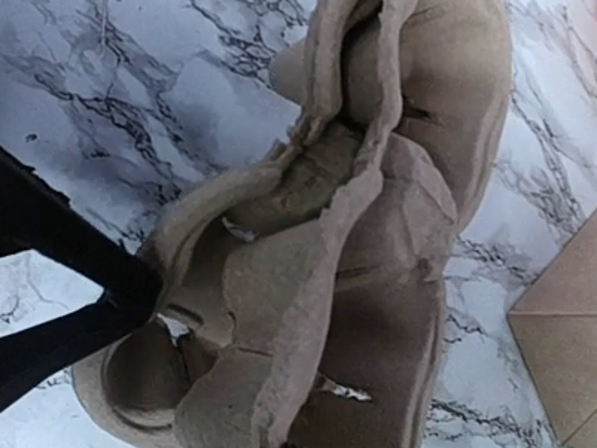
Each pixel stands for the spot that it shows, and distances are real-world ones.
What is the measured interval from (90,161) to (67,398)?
10.5cm

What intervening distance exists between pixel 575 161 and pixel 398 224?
0.288m

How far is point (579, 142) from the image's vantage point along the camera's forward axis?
0.347 metres

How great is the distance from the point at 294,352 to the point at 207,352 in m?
0.070

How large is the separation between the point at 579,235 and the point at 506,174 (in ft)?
0.257

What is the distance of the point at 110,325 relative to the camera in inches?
4.62

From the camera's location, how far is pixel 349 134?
13.2cm

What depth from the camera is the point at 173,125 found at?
0.229 metres

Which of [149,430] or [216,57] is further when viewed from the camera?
[216,57]

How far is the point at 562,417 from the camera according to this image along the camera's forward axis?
0.293 meters

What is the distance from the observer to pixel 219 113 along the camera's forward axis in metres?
0.238

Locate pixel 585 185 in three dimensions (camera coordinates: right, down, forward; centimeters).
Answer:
(21.6, -2.8, 34.4)

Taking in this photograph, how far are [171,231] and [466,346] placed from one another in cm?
20.6

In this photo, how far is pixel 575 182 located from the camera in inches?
13.36

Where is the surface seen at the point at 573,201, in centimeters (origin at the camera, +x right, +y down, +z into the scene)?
(20.0, -1.5, 33.6)

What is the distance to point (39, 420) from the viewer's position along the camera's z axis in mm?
191

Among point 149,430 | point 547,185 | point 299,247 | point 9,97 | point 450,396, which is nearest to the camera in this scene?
point 299,247

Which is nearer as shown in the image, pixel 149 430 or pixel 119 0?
pixel 149 430

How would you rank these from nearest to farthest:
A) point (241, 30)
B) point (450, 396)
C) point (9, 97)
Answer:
point (9, 97)
point (241, 30)
point (450, 396)

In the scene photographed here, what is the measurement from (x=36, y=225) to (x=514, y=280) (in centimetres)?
28.9

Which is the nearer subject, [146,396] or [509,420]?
[146,396]

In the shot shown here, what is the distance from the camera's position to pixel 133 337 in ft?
0.499

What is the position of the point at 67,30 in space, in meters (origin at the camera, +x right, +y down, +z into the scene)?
(-0.107, -0.091, 0.213)
